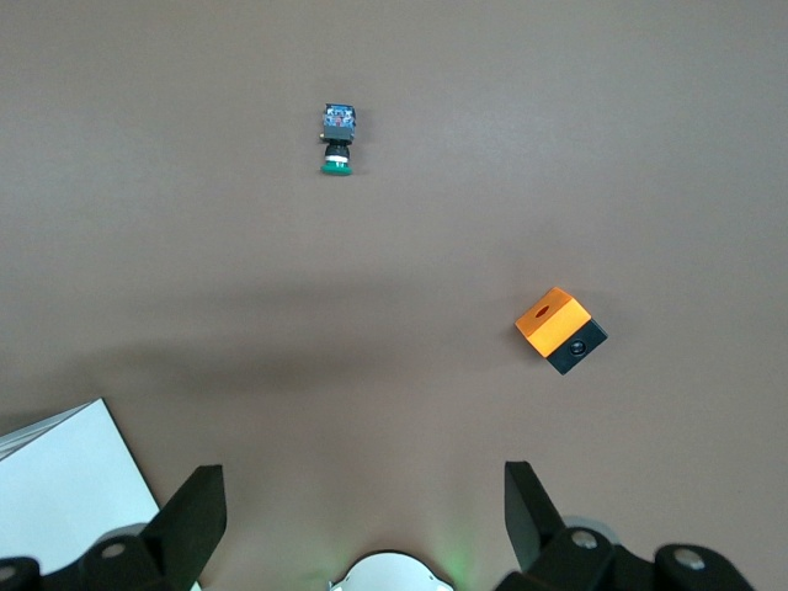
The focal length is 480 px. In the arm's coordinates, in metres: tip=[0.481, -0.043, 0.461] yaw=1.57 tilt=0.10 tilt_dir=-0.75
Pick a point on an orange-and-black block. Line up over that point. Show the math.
Orange-and-black block: at (562, 331)
Spot straight below the gripper: (410, 274)
Error right in the image ≈ 0.179 m
Error up in the image ≈ -0.057 m
Image right, in the arm's axes = (cos(yaw), sin(yaw)) = (cos(1.57), sin(1.57)) = (0.001, 1.000)
Image up, in the arm's axes = (-sin(yaw), cos(yaw)) = (-1.000, 0.001)
Move = error right × image right + error up × image up = 0.179 × (0.001, 1.000) + (-0.057) × (-1.000, 0.001) = (0.057, 0.179) m
New position = tip + move = (0.481, -0.043) + (0.057, 0.179) = (0.538, 0.136) m
Length of the move = √(0.057² + 0.179²) = 0.188 m
Lined up before moving (within 0.02 m)? 0.188 ≥ 0.02, so no
